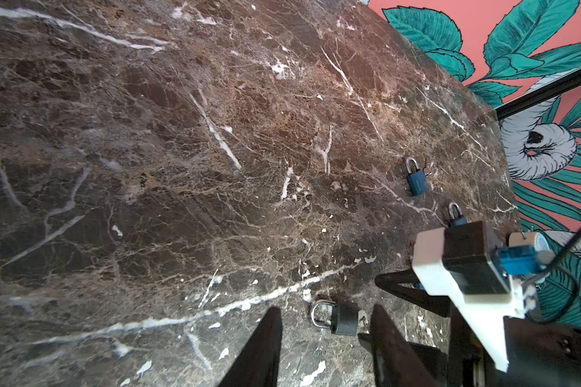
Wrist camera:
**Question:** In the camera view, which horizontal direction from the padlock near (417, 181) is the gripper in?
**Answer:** Left.

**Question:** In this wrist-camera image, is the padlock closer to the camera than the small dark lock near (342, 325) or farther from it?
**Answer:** Farther.

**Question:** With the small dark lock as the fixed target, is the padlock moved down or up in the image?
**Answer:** Down.

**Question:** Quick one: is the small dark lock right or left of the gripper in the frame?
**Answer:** Right.

